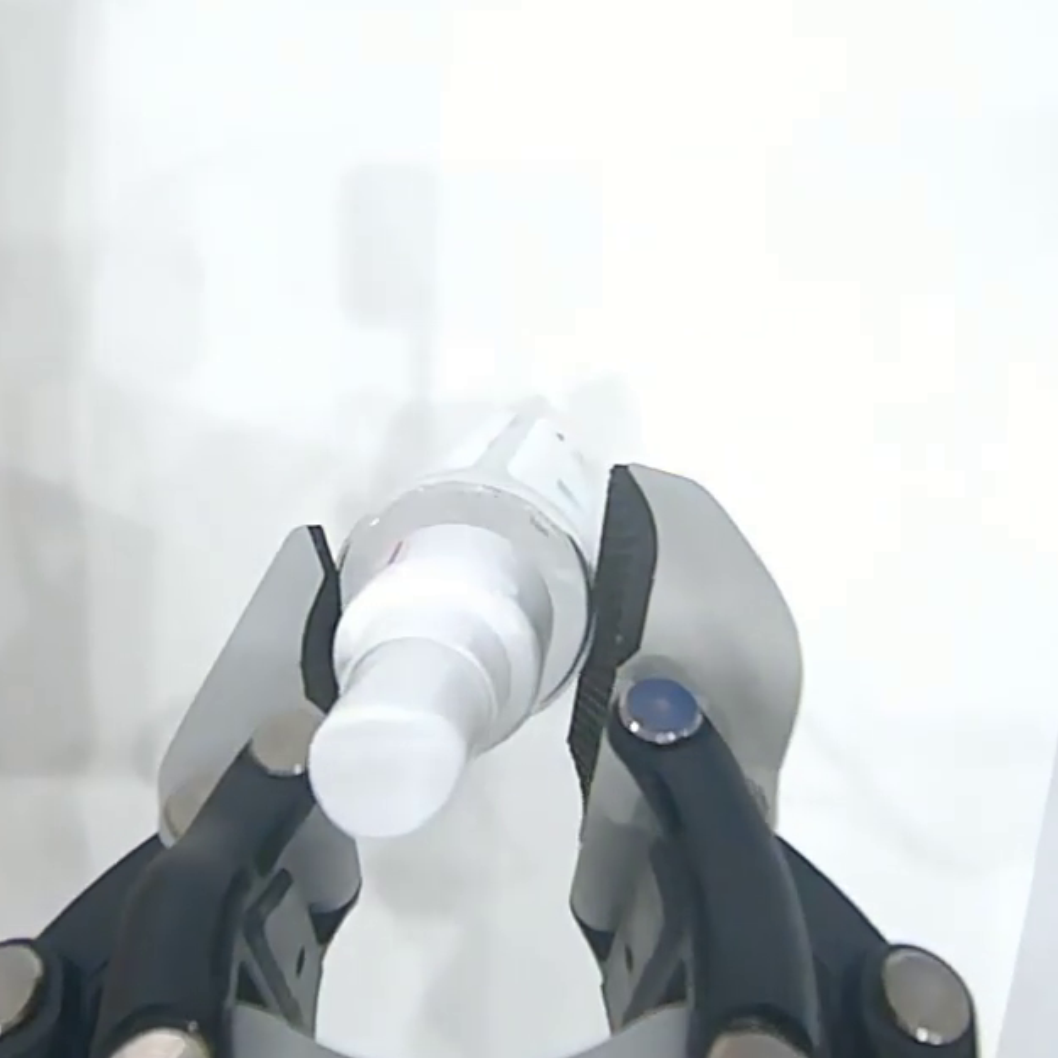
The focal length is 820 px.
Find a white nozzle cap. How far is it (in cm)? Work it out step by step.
Pixel: (396, 742)
Endpoints: (346, 832), (448, 647)
Span in the image = √((448 - 346)² + (832 - 647)²) = 211 px
True span ≈ 2.0 cm
Depth = focal length × true span / span in the image = 820 × 2.0 / 211 = 7.8 cm
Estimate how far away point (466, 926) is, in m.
0.249
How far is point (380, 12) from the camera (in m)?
0.207
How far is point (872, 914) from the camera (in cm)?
22.6
